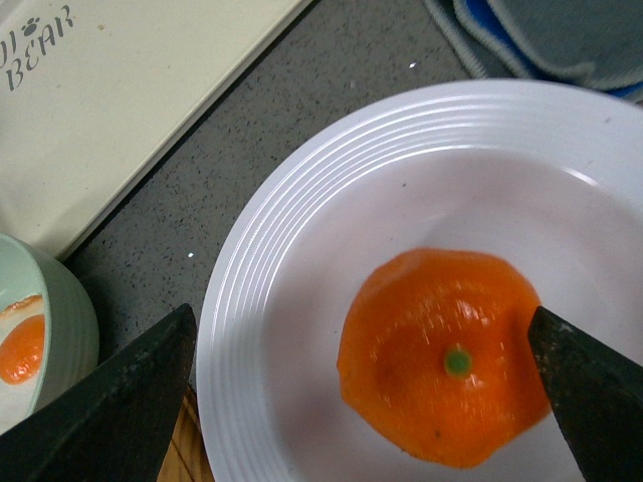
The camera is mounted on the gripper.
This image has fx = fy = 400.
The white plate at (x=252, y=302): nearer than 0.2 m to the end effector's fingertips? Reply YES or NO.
YES
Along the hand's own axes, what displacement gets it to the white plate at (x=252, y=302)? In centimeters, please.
4.2 left, 4.9 down and 7.0 forward
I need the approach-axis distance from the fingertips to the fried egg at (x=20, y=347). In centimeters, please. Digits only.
9.1
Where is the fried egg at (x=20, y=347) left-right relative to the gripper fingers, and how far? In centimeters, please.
18.3 left
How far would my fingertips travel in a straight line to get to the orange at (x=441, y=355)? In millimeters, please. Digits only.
26
